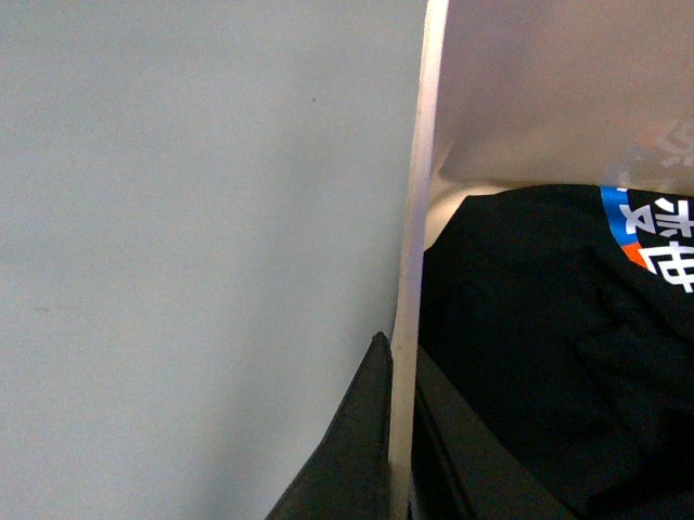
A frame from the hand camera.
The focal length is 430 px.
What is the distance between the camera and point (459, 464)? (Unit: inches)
2.5 in

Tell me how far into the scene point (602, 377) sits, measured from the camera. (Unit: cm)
22.2 cm

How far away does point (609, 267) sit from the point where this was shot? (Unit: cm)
22.5 cm

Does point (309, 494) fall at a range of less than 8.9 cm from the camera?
yes

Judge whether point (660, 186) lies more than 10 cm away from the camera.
yes

